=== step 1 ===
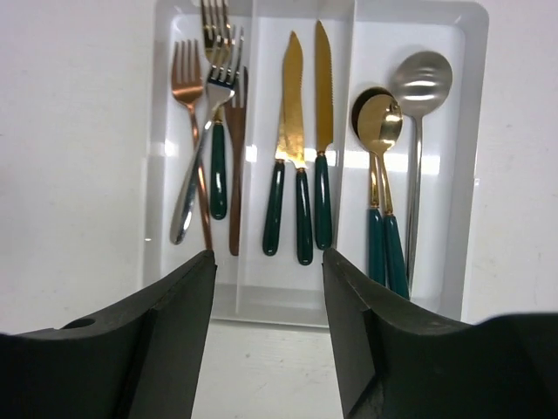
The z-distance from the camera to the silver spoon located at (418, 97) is 285 millimeters.
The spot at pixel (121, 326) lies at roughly 71 millimeters from the camera.
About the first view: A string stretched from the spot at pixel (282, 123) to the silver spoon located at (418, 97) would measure 116 millimeters.
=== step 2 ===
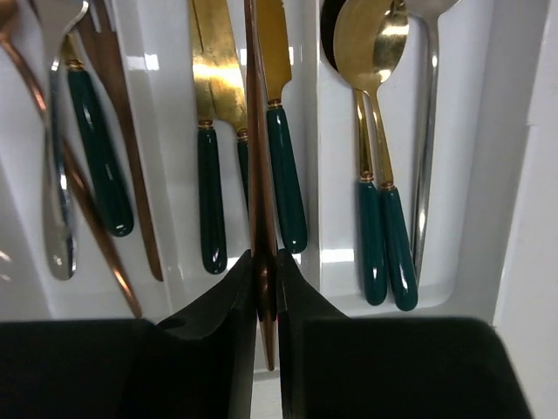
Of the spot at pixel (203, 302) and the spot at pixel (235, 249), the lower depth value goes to the spot at pixel (203, 302).
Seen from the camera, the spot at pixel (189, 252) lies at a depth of 200 millimeters.
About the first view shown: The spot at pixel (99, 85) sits 313 millimeters from the camera.
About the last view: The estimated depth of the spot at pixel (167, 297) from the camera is 209 millimeters.
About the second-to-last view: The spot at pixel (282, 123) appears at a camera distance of 302 millimeters.
